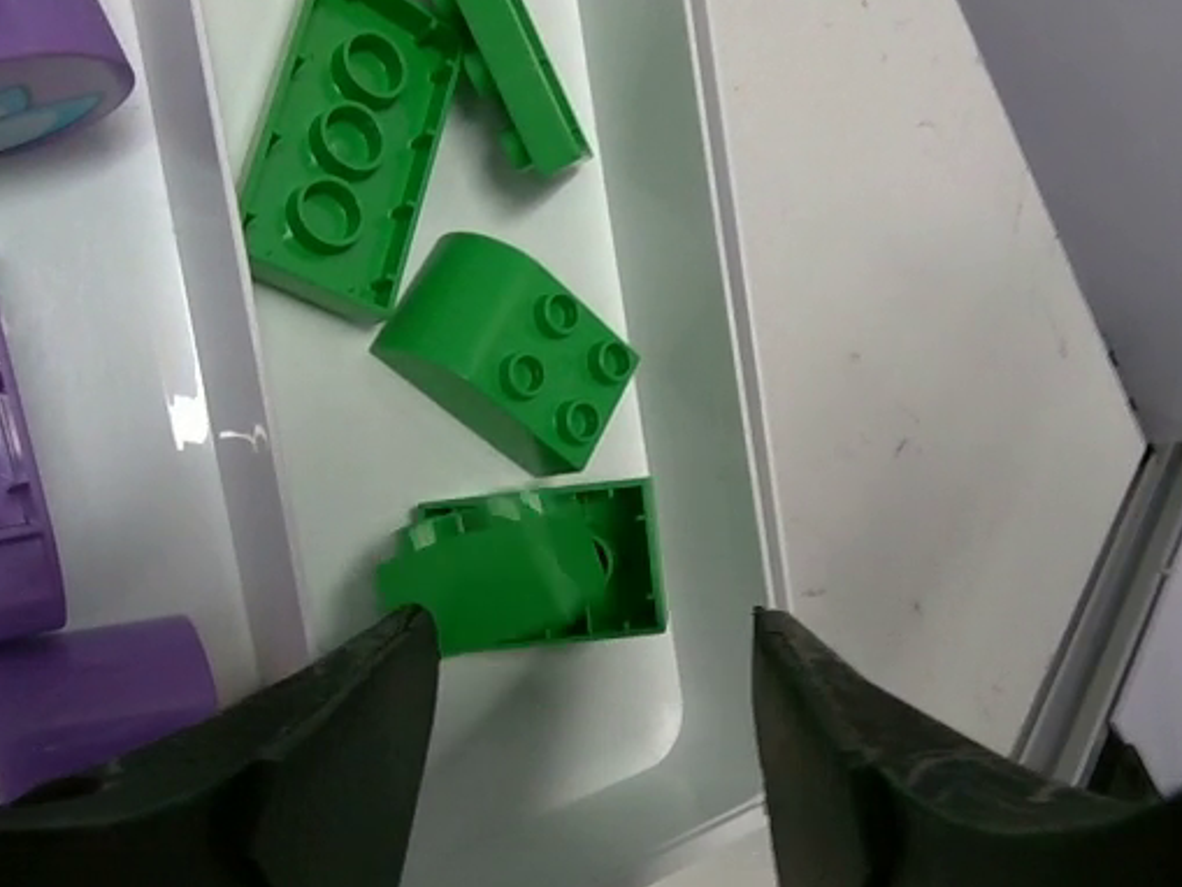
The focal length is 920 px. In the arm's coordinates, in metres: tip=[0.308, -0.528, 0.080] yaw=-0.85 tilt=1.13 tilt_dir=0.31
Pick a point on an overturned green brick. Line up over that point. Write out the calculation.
Overturned green brick: pixel (530, 565)
Where the gripper would land: (505, 626)
Error right in the image ≈ 0.003 m
Error up in the image ≈ 0.011 m
Image right, in the arm's axes = (cos(yaw), sin(yaw)) = (cos(-0.85), sin(-0.85)) = (0.660, -0.751)
Image up, in the arm's axes = (-sin(yaw), cos(yaw)) = (0.751, 0.660)
Move = error right · image right + error up · image up = 0.003 · (0.660, -0.751) + 0.011 · (0.751, 0.660) = (0.010, 0.005) m
New position = tip + move = (0.308, -0.528) + (0.010, 0.005) = (0.318, -0.523) m
Length of the move = √(0.010² + 0.005²) = 0.011 m
Already lined up (within 0.02 m)? 0.011 < 0.02, so yes
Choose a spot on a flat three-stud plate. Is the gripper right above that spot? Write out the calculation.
Flat three-stud plate: pixel (351, 159)
Where the gripper would land: (505, 626)
Error right in the image ≈ -0.024 m
Error up in the image ≈ 0.091 m
Image right, in the arm's axes = (cos(yaw), sin(yaw)) = (cos(-0.85), sin(-0.85)) = (0.660, -0.751)
Image up, in the arm's axes = (-sin(yaw), cos(yaw)) = (0.751, 0.660)
Move = error right · image right + error up · image up = -0.024 · (0.660, -0.751) + 0.091 · (0.751, 0.660) = (0.053, 0.078) m
New position = tip + move = (0.308, -0.528) + (0.053, 0.078) = (0.361, -0.450) m
Length of the move = √(0.053² + 0.078²) = 0.094 m
Lined up (within 0.02 m)? 0.094 ≥ 0.02, so no
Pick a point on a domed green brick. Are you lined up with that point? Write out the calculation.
Domed green brick: pixel (514, 344)
Where the gripper would land: (505, 626)
Error right in the image ≈ 0.007 m
Error up in the image ≈ 0.056 m
Image right, in the arm's axes = (cos(yaw), sin(yaw)) = (cos(-0.85), sin(-0.85)) = (0.660, -0.751)
Image up, in the arm's axes = (-sin(yaw), cos(yaw)) = (0.751, 0.660)
Move = error right · image right + error up · image up = 0.007 · (0.660, -0.751) + 0.056 · (0.751, 0.660) = (0.047, 0.032) m
New position = tip + move = (0.308, -0.528) + (0.047, 0.032) = (0.355, -0.496) m
Length of the move = √(0.047² + 0.032²) = 0.057 m
Lined up (within 0.02 m)? 0.057 ≥ 0.02, so no
